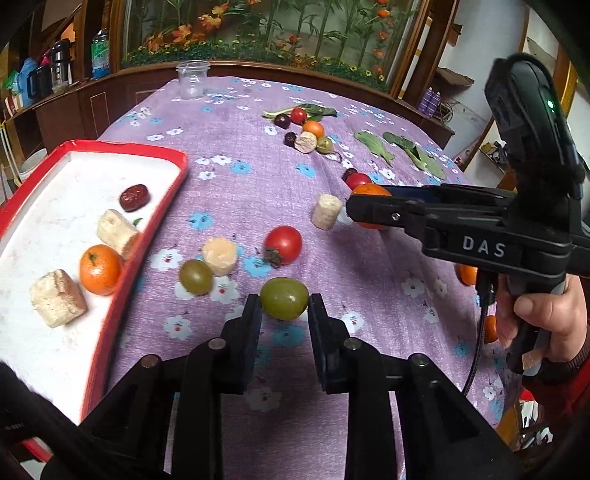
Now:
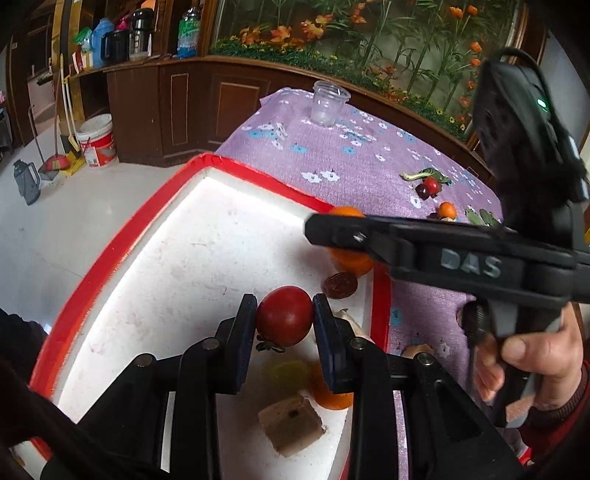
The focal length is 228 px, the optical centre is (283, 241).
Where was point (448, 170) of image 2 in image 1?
[344, 107]
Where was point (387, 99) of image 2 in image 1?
[294, 68]
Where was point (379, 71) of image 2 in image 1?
[283, 44]
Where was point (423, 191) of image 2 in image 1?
[281, 119]
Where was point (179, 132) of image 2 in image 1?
hidden
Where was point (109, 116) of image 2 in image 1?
[44, 150]
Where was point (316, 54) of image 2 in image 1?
[219, 43]
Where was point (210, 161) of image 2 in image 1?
[69, 147]
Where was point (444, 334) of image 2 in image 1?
hidden
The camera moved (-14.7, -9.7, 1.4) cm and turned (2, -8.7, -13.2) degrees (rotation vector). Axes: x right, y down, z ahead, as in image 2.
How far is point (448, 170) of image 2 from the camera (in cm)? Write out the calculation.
Same point in image 1: (344, 107)
Lens distortion: too large to triangulate
Depth ≈ 51.5 cm
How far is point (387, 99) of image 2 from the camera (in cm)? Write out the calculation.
Same point in image 1: (294, 68)
Lens distortion: too large to triangulate
Depth ≈ 101.1 cm
